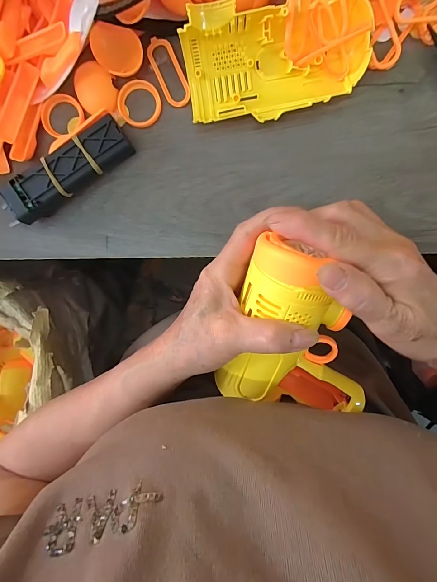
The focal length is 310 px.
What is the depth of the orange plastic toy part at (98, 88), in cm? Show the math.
Endpoints: (91, 60), (91, 115)
Actual size ≈ 4.5 cm
Apparent size = 115 - 60 = 55 px
Distance from the camera = focal length * actual size / apparent size = 310 * 4.5 / 55 = 25.4 cm
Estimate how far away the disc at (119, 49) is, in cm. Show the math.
Endpoints: (116, 25), (116, 76)
Actual size ≈ 4.0 cm
Apparent size = 76 - 25 = 51 px
Distance from the camera = focal length * actual size / apparent size = 310 * 4.0 / 51 = 24.3 cm
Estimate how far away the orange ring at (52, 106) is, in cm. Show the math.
Endpoints: (42, 126), (80, 105)
Actual size ≈ 3.6 cm
Apparent size = sqrt((80 - 42)^2 + (126 - 105)^2) = 43 px
Distance from the camera = focal length * actual size / apparent size = 310 * 3.6 / 43 = 26.0 cm
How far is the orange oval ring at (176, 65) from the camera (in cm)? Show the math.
Endpoints: (153, 37), (183, 107)
Actual size ≈ 6.2 cm
Apparent size = sqrt((183 - 153)^2 + (107 - 37)^2) = 76 px
Distance from the camera = focal length * actual size / apparent size = 310 * 6.2 / 76 = 25.3 cm
